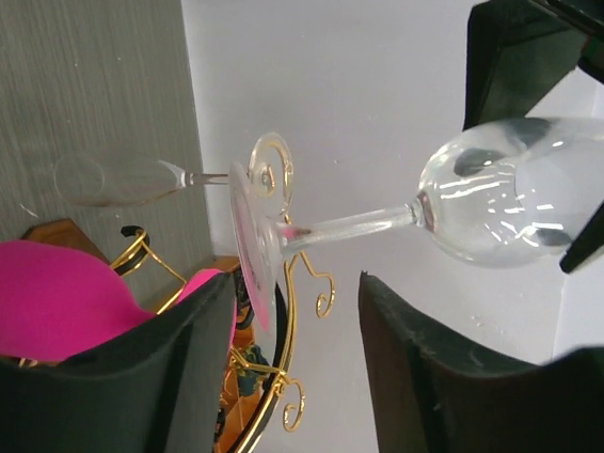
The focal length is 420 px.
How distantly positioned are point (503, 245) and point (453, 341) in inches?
4.37

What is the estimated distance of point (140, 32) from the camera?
0.57m

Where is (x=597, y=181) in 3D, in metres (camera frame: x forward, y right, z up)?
(0.172, 0.122, 0.019)

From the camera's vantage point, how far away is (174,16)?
0.64m

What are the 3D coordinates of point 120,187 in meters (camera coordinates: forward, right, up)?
(0.541, -0.236, 0.050)

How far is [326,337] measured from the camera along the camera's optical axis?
0.79 m

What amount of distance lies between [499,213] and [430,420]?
0.437ft

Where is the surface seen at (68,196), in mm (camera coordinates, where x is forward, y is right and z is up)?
(472, -265, 34)

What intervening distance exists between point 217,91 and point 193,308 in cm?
65.9

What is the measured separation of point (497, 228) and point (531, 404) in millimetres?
148

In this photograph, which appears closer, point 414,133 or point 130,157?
point 130,157

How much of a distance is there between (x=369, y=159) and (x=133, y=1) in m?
0.40

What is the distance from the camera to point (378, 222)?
184mm

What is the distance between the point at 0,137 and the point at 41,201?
0.242 ft

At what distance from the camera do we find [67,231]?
1.528ft

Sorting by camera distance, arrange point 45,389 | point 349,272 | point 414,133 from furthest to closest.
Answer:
1. point 349,272
2. point 414,133
3. point 45,389

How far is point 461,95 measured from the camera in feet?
1.94

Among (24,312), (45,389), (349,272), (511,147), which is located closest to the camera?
(45,389)

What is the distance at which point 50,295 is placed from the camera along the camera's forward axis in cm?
26.1

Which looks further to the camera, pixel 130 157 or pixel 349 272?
pixel 349 272

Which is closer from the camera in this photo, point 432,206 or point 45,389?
point 45,389

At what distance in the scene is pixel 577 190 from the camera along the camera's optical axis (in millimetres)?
171

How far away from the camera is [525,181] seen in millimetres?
173
